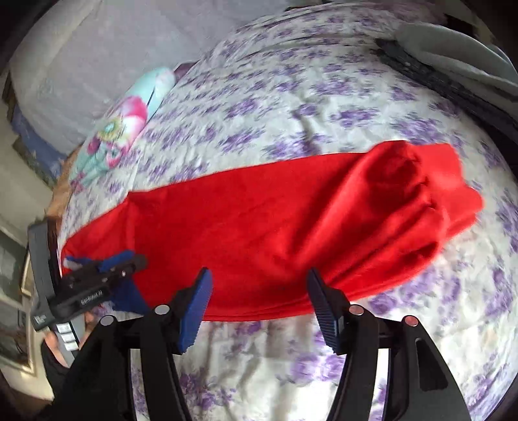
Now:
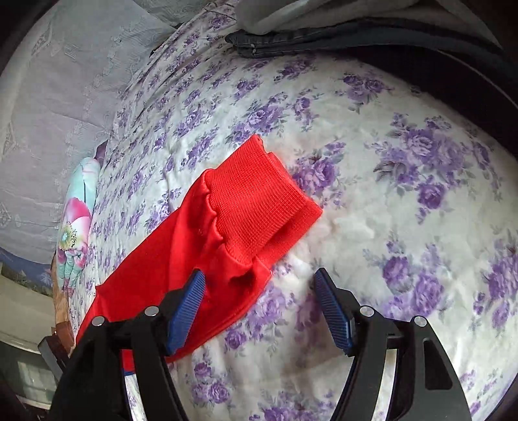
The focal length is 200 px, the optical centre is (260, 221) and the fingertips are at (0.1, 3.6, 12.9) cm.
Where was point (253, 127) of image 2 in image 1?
[416, 131]
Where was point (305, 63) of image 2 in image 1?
[453, 110]
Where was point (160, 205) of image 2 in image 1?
[292, 140]
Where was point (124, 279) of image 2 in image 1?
[195, 195]
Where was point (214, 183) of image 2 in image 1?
[421, 157]
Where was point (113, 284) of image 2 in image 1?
[168, 196]
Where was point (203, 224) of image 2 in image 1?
[408, 184]
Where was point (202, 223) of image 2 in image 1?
[406, 183]
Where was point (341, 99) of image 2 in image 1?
[480, 157]
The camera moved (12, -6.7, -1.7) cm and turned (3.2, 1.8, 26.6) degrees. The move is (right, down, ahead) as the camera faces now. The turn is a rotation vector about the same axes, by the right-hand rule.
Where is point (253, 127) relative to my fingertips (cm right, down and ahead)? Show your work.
Match in image 1: (416, 131)
Lens distortion: too large to triangulate
Depth by eye ≈ 18.9 cm
Right of the camera ≈ -0.7 cm
Down from the camera ≈ -9.6 cm
Offset = (right, down, depth) - fingertips = (-0.7, -9.6, 18.9) - (0.1, 3.6, 12.9) = (-0.8, -13.2, 6.0) cm
Between the fingers? no
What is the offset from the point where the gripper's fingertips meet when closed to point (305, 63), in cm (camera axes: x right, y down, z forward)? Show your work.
Match in image 1: (453, 110)
Lens distortion: too large to triangulate
Depth by eye ≈ 18.1 cm
Right of the camera ≈ 5.4 cm
Down from the camera ≈ -18.9 cm
Offset = (right, down, depth) - fingertips = (5.4, -18.9, 18.1) - (0.1, 3.6, 12.9) = (5.3, -22.5, 5.2) cm
Between the fingers? no
